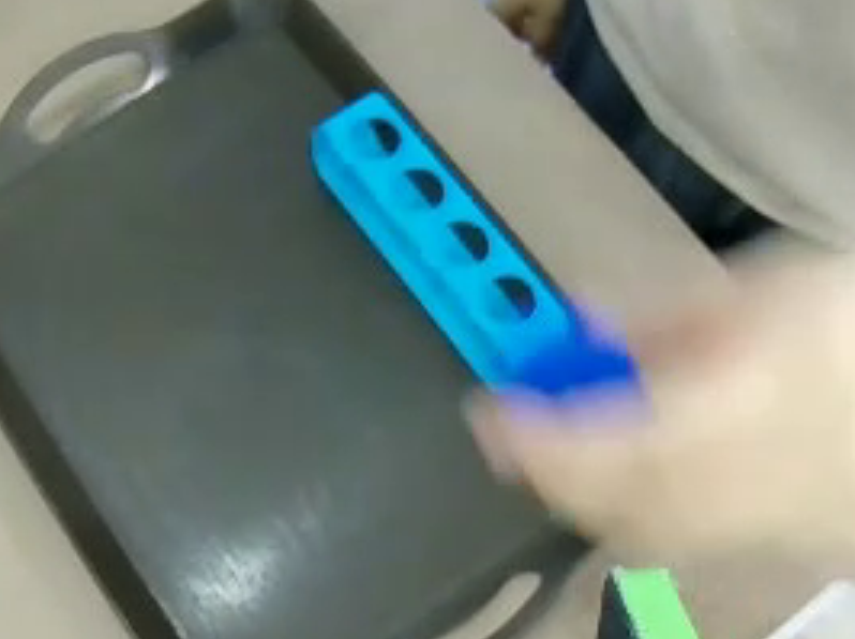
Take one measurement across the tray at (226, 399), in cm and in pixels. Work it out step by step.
Real size ≈ 22.2 cm
Edges: (47, 492), (397, 283)
Size in the image = √((397 - 47)² + (492 - 283)²) = 408 px
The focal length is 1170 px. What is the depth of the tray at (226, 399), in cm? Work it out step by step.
Depth = focal length × real size / size in the image = 1170 × 22.2 / 408 = 63.7 cm
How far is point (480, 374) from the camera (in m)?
0.61
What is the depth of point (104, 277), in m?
0.66
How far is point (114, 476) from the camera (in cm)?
61.7
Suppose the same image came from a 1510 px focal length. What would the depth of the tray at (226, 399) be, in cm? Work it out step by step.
Depth = focal length × real size / size in the image = 1510 × 22.2 / 408 = 82.2 cm
